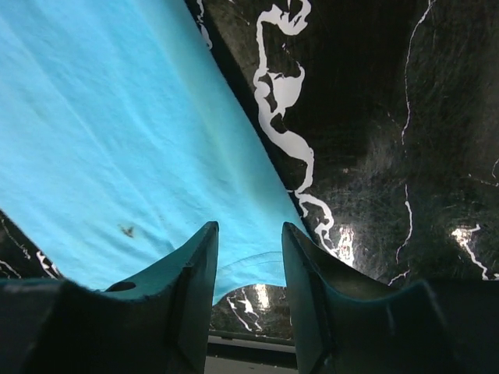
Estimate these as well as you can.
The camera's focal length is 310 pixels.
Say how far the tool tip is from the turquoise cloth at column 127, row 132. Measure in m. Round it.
0.08
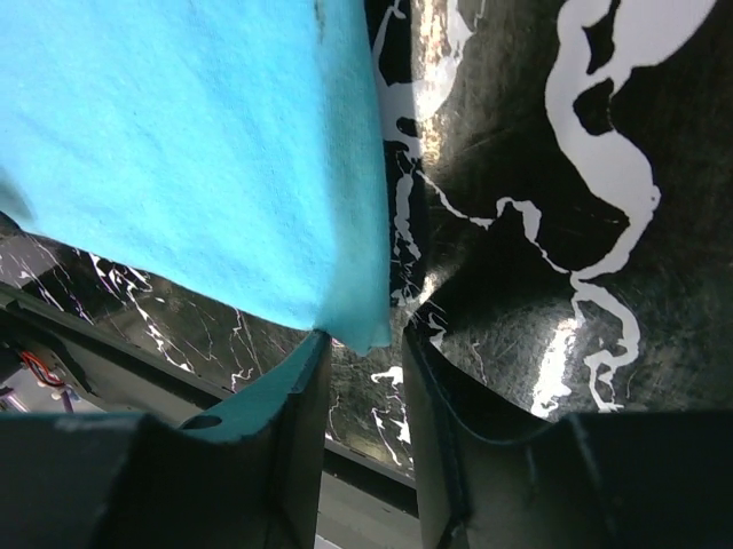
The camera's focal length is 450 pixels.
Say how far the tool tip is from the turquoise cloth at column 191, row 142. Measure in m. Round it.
0.08
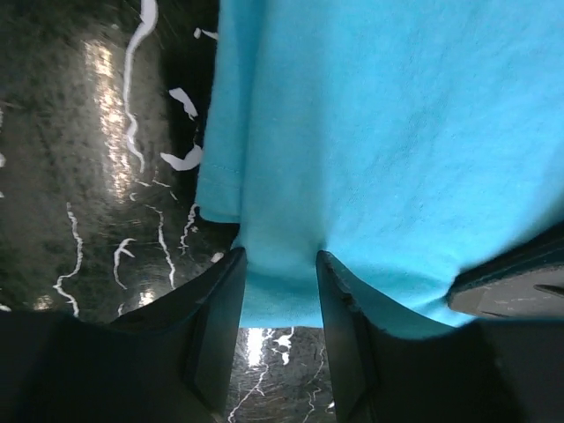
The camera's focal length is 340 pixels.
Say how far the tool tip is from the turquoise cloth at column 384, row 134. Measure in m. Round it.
0.07
